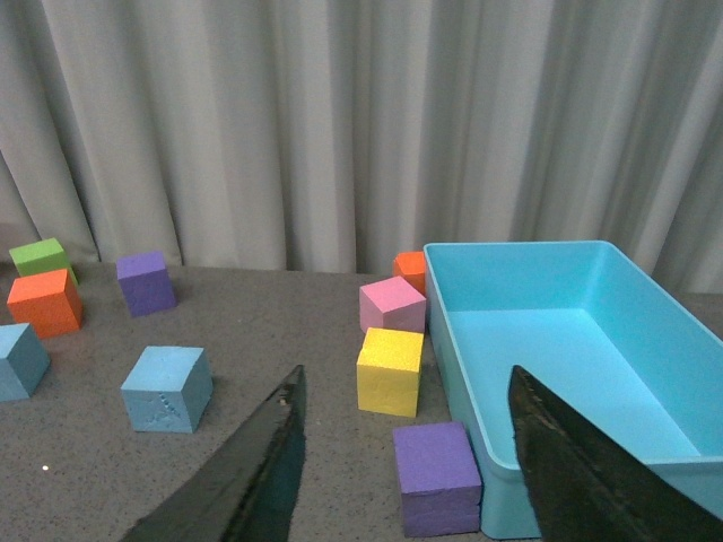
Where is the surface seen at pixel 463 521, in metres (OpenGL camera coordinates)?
(0.077, -0.186, -0.339)

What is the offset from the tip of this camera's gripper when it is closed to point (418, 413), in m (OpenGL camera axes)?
(0.049, -0.115, -0.351)

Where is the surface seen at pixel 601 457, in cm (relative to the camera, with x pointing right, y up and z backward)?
(3.8, -2.9, -7.1)

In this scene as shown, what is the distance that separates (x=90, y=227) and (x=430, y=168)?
1.805ft

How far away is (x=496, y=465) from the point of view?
0.293 metres

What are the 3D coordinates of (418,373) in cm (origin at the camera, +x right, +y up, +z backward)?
(5.3, -9.0, -42.0)

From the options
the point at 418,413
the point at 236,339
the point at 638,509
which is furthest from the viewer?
the point at 236,339

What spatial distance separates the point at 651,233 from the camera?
2.072 feet

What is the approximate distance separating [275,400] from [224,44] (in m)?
0.565

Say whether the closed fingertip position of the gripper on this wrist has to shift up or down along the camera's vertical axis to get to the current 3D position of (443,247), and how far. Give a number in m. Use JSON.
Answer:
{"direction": "up", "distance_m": 0.058}

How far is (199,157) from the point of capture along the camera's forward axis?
0.634 meters

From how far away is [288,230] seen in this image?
70.2 centimetres

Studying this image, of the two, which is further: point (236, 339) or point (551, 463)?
point (236, 339)

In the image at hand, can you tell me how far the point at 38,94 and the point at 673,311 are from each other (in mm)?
811

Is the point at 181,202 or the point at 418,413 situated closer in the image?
the point at 418,413

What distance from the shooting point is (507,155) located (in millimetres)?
609

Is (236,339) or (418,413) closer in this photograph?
(418,413)

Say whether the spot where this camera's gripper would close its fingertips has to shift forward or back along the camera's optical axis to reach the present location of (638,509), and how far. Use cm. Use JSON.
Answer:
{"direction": "back", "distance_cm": 3.7}

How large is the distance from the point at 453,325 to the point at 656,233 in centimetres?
32.7

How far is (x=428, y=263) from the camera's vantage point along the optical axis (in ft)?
1.714

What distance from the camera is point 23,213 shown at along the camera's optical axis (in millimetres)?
686

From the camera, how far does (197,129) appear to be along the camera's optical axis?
2.002 feet

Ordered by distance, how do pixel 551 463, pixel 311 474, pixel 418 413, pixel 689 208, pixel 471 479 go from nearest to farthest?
pixel 551 463 < pixel 471 479 < pixel 311 474 < pixel 418 413 < pixel 689 208

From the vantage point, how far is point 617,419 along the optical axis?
1.457ft

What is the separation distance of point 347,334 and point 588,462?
0.497 metres

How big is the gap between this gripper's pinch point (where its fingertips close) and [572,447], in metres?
0.038

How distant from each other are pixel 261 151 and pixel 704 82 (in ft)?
1.826
